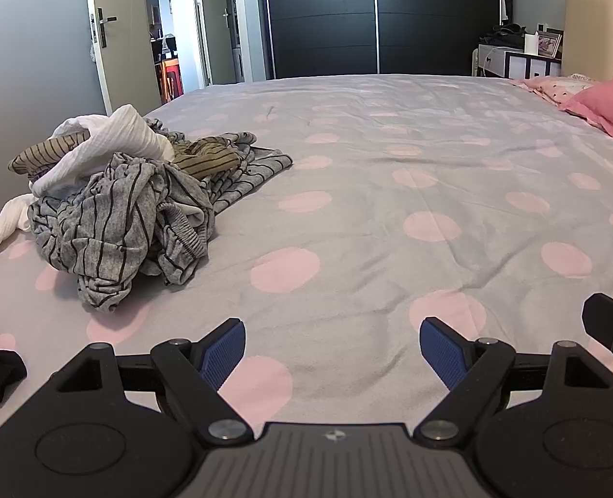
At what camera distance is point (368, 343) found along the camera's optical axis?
0.29 m

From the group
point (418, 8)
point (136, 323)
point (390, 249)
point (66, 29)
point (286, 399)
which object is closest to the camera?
point (286, 399)

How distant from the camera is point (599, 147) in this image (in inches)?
25.47

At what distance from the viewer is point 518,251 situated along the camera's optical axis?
14.64 inches

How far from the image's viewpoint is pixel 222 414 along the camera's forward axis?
65 millimetres

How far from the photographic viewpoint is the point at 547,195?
1.567 ft

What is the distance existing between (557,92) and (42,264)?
1.56 meters

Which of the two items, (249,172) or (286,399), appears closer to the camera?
(286,399)

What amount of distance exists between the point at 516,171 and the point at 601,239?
0.22 metres

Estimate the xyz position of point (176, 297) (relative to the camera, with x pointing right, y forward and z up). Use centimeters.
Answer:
(-13.9, 36.7, -5.1)

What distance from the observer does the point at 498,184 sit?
1.696 feet

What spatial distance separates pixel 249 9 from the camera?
208.3 centimetres

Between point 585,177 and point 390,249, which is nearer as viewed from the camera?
point 390,249

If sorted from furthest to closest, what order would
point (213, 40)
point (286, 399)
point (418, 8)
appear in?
point (213, 40), point (418, 8), point (286, 399)

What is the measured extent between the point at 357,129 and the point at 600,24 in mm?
1393

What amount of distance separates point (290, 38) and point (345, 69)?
45.4 cm

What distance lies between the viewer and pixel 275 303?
34.6 centimetres

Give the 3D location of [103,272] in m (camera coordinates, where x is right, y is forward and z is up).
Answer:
(-0.204, 0.323, -0.025)

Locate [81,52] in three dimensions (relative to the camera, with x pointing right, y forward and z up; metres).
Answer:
(-1.312, 1.544, 1.091)

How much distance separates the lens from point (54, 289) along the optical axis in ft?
1.29

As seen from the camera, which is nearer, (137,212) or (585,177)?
(137,212)

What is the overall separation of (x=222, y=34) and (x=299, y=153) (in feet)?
11.96

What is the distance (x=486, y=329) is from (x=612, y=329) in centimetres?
19.5
